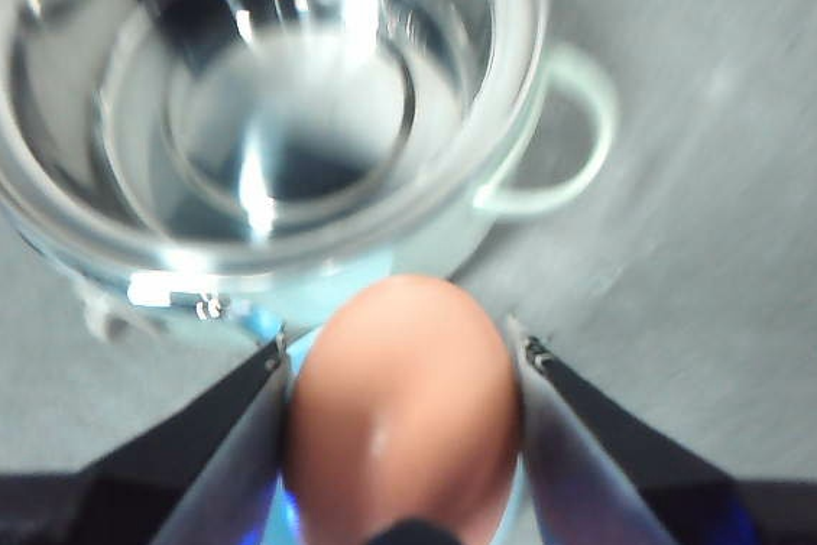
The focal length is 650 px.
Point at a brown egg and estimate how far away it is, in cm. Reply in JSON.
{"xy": [402, 431], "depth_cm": 10.2}
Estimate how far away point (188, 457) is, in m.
0.084
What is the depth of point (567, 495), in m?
0.099
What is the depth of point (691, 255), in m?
0.355
